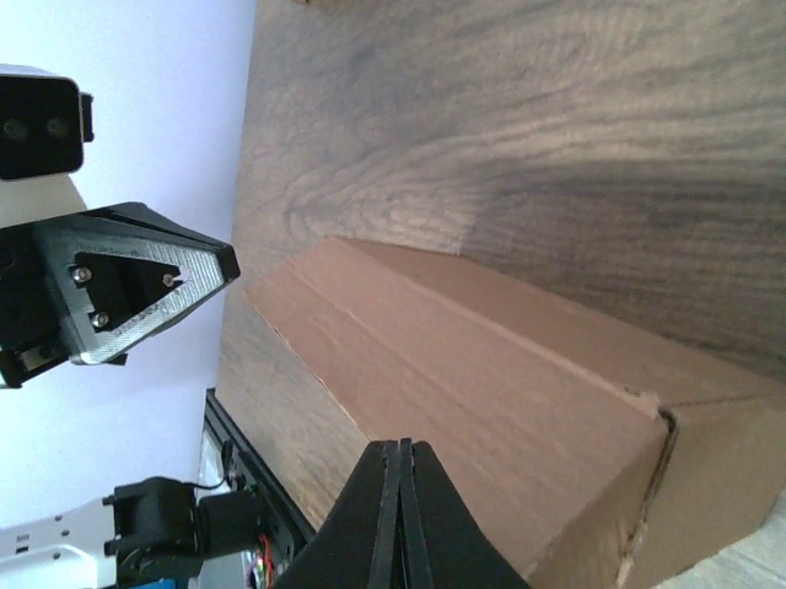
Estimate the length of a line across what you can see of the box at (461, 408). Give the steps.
Physical size ≈ 17.1 cm
Edges: (283, 338), (757, 525)
Apparent size = √((757 - 283)² + (525 - 338)²) = 510 px
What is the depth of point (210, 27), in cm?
70.7
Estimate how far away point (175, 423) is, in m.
0.770
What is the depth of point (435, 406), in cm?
12.4
